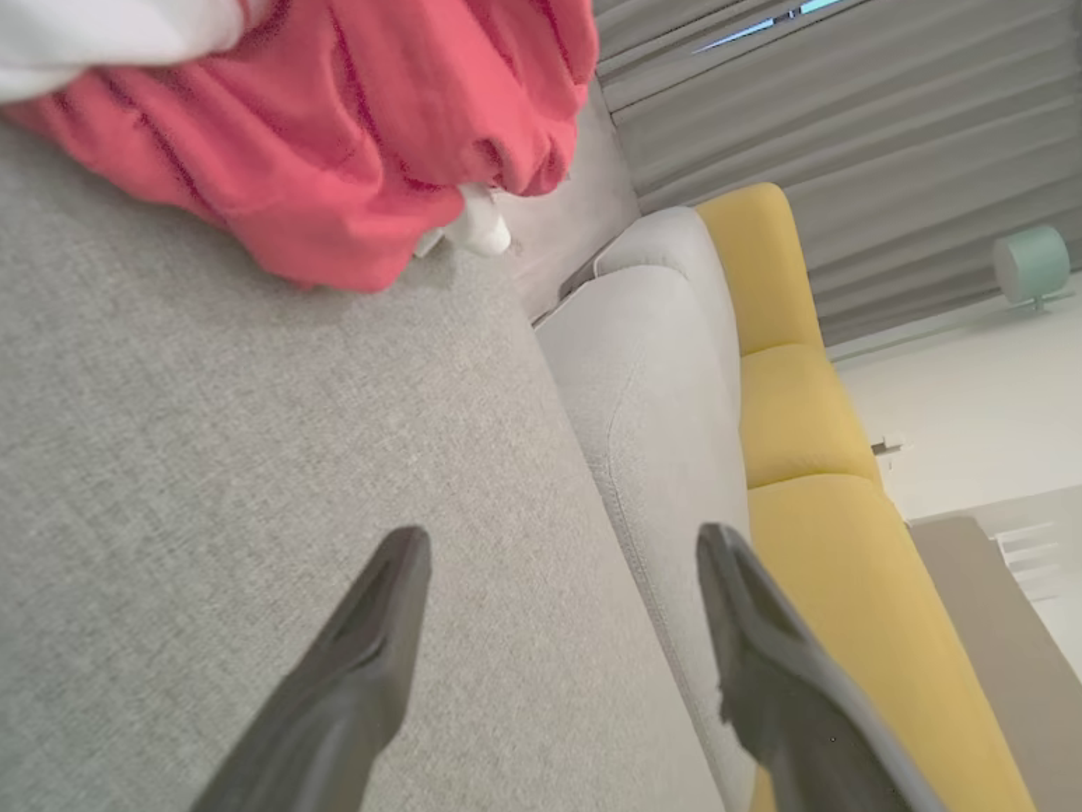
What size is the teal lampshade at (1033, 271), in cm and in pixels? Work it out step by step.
True size ≈ 28.5 cm
Edges: (1022, 231), (1041, 297)
Size in the image = √((1041 − 1022)² + (297 − 231)²) = 69 px
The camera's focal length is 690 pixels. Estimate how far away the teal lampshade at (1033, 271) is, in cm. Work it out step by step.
Depth = focal length × true size / size in the image = 690 × 28.5 / 69 = 285.0 cm
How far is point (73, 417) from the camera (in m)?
0.130
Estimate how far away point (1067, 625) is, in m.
1.726
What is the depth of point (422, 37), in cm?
15.6
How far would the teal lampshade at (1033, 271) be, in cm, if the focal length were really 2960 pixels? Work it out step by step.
Depth = focal length × true size / size in the image = 2960 × 28.5 / 69 = 1222.6 cm
